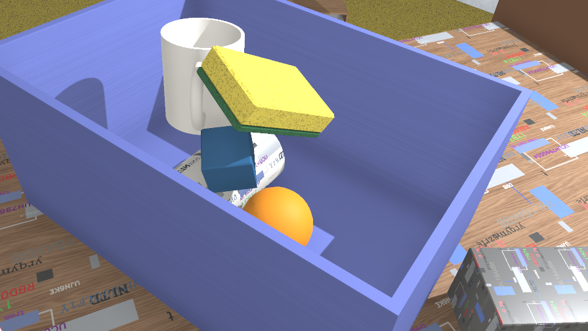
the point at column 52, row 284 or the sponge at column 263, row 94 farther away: The point at column 52, row 284
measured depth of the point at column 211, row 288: 13.9 inches
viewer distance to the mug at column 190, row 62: 15.9 inches
